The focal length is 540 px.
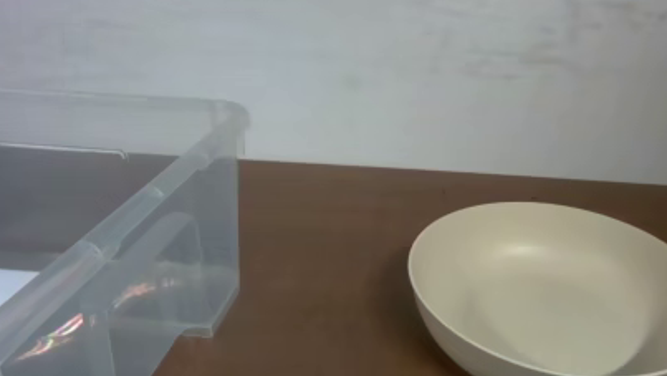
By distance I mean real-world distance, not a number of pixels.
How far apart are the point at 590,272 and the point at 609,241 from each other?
30 mm

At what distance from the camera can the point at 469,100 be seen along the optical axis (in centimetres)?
57.7

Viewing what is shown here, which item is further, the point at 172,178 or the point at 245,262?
the point at 245,262

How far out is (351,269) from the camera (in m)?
0.429

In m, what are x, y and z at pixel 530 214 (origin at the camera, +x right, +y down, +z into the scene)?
(0.165, 0.022, 0.430)

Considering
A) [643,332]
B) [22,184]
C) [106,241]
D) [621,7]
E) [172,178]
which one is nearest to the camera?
[106,241]

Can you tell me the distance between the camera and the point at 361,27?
22.46 inches

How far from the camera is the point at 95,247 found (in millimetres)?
213

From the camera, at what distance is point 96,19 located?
62.5 cm

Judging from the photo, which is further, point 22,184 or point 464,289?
point 22,184

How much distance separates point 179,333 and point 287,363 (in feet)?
0.231

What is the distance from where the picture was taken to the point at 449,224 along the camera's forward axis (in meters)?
0.412

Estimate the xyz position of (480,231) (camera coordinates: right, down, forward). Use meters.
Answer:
(0.121, 0.035, 0.426)

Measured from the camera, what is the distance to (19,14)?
64.1 centimetres

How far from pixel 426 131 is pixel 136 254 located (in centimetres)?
40.6

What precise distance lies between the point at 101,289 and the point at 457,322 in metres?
0.232

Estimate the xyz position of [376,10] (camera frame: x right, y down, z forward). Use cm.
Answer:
(4.6, -18.0, 56.1)

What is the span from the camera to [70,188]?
42.6 cm

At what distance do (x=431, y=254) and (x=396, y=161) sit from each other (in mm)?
247

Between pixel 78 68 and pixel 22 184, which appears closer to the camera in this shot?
pixel 22 184

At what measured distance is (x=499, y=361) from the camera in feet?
0.909

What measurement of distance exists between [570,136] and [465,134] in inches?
4.54

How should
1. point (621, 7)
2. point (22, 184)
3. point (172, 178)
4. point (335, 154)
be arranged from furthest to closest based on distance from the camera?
point (335, 154), point (621, 7), point (22, 184), point (172, 178)
